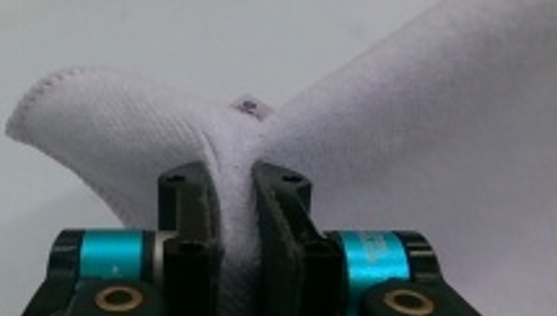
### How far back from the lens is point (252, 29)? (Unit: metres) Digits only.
0.322

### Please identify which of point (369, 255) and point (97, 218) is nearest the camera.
point (369, 255)

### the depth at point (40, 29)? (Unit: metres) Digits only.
0.286

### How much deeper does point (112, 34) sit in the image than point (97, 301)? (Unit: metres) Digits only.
0.227

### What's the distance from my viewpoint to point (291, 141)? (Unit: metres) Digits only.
0.126

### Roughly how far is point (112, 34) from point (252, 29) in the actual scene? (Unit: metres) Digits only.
0.079

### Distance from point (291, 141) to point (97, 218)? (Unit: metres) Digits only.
0.118

